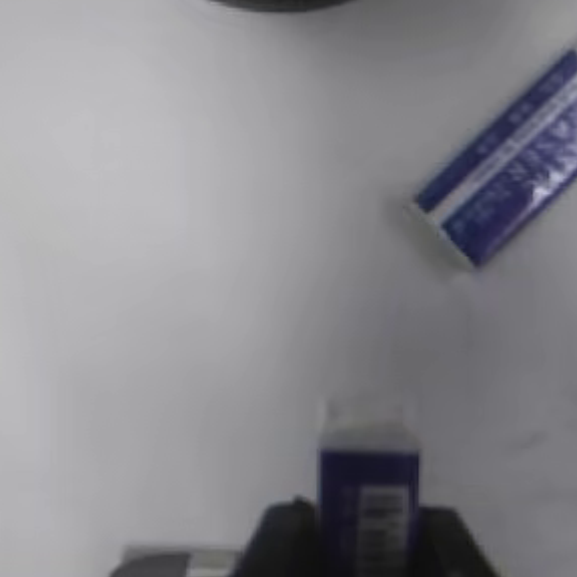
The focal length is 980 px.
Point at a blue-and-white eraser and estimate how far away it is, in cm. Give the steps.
Position in the image: (563, 123)
Edges: (499, 116), (566, 187)
Span in pixels = √((566 − 499)² + (187 − 116)²) = 98 px
Actual span ≈ 1.9 cm
Distance = focal length × actual span / span in pixels = 980 × 1.9 / 98 = 19.0 cm
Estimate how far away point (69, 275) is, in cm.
20.0
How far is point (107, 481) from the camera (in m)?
0.206
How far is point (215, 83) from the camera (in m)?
0.198
